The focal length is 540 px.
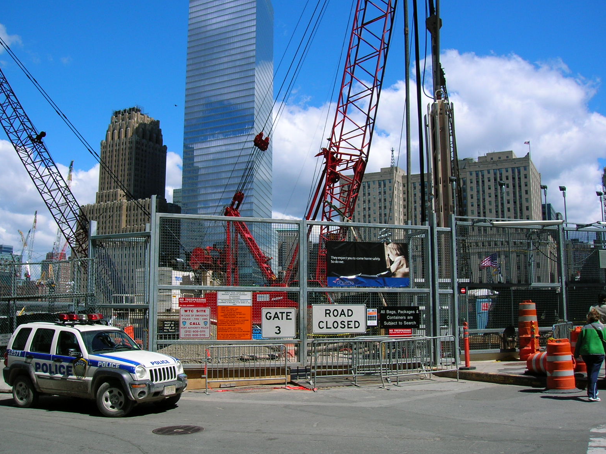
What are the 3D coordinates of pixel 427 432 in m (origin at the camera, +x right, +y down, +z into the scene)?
(1.84, 3.04, 7.97)

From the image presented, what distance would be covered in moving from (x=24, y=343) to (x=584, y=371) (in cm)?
1178

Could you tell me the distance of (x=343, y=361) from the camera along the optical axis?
13.2 metres

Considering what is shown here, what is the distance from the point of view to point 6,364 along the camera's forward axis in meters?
10.8

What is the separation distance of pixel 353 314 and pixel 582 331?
519 centimetres

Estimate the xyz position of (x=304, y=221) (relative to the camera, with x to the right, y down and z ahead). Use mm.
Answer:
(44, -141, 13453)

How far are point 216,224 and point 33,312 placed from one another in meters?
9.59

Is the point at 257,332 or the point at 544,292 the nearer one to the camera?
the point at 257,332

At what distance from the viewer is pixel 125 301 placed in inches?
517

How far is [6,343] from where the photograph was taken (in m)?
16.4

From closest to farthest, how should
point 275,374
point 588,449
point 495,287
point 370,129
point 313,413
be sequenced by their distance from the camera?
point 588,449, point 313,413, point 275,374, point 495,287, point 370,129

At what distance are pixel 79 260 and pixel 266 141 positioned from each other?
32.7 m

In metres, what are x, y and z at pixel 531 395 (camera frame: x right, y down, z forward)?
(4.57, 3.37, 10.77)

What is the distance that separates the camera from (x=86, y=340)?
1016 cm

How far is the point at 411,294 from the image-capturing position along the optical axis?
1445 centimetres

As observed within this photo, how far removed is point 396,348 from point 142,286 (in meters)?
6.32

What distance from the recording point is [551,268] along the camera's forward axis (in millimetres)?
15969

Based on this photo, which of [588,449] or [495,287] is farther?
[495,287]

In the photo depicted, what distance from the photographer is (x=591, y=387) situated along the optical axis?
9.80 m

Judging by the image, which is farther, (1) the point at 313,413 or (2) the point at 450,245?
(2) the point at 450,245

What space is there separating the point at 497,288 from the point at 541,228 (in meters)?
2.36

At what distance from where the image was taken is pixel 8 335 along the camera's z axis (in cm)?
1648

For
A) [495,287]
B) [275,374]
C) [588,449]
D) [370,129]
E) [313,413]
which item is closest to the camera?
[588,449]
